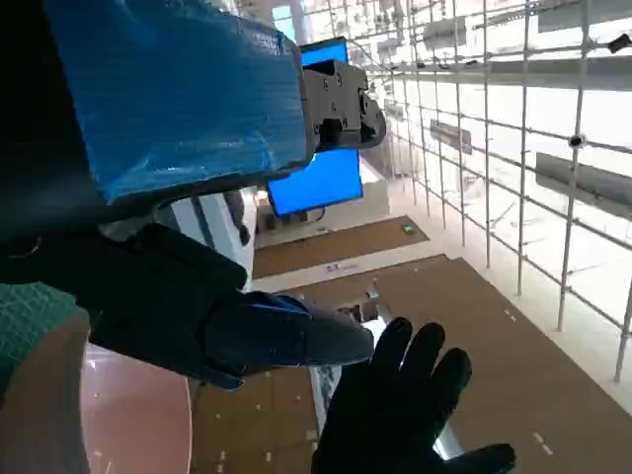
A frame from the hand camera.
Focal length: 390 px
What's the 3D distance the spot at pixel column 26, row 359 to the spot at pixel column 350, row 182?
roughly 1.35 meters
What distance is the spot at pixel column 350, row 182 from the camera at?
roughly 1.55 meters
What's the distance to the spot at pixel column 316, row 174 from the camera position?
roughly 1.51 meters
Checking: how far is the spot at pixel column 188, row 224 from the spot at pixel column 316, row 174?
roughly 0.56 meters
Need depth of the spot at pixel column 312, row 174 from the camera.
roughly 1.51 meters
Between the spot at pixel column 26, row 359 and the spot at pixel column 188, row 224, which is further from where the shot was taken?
the spot at pixel column 188, row 224
